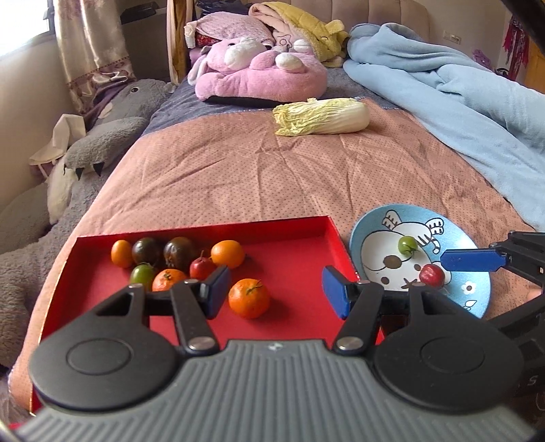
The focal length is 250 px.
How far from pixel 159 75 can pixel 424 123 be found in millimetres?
1412

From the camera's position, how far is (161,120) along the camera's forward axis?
24.98 inches

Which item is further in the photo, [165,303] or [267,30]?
[267,30]

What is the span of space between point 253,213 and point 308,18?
112.7cm

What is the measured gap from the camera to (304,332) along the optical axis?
0.729 feet

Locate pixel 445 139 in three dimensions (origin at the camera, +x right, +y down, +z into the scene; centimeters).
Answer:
(40.0, -16.6, 48.5)

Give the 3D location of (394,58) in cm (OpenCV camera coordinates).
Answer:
(42.1, -53.8, 71.4)

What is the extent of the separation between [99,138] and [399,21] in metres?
2.211

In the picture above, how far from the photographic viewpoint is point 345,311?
4.07 inches

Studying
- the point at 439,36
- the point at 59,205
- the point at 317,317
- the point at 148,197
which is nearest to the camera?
the point at 317,317

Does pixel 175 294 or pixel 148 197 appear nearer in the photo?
pixel 175 294

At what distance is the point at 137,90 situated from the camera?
1049 mm

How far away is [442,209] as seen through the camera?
1.150 feet

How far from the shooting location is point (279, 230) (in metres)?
0.301

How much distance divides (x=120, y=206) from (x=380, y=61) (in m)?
0.945

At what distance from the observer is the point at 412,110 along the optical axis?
579 mm

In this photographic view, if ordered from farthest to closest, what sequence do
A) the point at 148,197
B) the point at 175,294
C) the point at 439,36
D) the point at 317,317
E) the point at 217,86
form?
the point at 439,36 → the point at 217,86 → the point at 148,197 → the point at 317,317 → the point at 175,294

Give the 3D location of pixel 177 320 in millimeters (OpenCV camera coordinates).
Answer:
(-31, 35, 70)

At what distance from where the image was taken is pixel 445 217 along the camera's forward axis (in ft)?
1.103

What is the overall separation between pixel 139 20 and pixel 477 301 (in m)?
1.868

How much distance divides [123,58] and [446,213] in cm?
157.8

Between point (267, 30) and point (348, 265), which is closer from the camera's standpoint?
point (348, 265)

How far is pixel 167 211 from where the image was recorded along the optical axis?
13.25 inches
